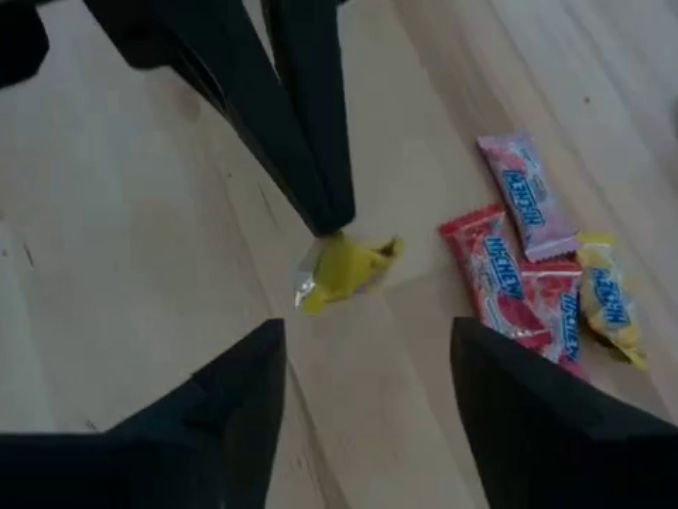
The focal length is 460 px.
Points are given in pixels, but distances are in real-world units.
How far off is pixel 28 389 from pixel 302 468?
0.361 feet

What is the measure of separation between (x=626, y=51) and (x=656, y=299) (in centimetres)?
13.1

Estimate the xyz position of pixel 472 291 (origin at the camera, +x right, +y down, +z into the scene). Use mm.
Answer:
(56, 16, 197)

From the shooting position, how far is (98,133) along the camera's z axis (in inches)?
7.90

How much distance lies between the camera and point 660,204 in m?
0.223

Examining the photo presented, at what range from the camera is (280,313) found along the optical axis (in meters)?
0.189

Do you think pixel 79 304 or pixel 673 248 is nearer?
pixel 79 304

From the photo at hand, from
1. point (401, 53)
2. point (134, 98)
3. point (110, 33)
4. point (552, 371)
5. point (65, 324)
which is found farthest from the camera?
point (401, 53)

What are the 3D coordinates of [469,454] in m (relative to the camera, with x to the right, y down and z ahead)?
(0.051, 0.079, 0.183)

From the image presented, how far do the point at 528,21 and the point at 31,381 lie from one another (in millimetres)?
287

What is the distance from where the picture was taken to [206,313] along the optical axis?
0.185m

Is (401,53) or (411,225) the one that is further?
(401,53)

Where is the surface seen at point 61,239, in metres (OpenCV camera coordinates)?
(-0.117, -0.006, 0.186)

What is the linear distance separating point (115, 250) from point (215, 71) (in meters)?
0.123

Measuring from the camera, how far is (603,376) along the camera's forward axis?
19.7cm

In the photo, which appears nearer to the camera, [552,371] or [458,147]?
[552,371]

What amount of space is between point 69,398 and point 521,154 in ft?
0.712

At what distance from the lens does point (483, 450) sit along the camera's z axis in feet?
0.288

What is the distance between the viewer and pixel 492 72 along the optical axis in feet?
0.766

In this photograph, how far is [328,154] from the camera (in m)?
0.097

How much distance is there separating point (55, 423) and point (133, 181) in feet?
0.335

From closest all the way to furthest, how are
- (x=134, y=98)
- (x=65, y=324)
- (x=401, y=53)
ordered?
(x=65, y=324) → (x=134, y=98) → (x=401, y=53)

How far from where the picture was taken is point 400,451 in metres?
0.180
